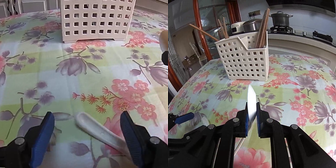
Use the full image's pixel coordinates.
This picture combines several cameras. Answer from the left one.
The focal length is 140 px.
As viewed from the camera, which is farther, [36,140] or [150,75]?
[150,75]

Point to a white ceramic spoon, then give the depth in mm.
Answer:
[99, 134], 143 mm

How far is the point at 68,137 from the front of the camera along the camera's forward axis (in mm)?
142

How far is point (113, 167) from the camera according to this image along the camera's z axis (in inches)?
4.71

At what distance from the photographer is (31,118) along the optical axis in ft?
0.506

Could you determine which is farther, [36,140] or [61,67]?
[61,67]

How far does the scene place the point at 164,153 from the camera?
5.8 centimetres

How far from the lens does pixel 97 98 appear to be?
178 millimetres

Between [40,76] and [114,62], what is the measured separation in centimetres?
12.5

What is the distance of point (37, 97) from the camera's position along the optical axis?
0.574 feet

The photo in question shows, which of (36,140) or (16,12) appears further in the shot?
(16,12)

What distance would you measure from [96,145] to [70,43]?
202 mm

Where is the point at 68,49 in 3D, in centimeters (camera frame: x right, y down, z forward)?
(-3.0, -6.4, 25.0)

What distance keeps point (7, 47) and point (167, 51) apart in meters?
0.301

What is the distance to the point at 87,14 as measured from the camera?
0.742ft

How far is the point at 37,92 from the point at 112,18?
19.1 centimetres

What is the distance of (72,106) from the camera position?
0.169 metres

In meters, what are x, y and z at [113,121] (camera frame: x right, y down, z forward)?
(0.036, 0.045, 0.157)
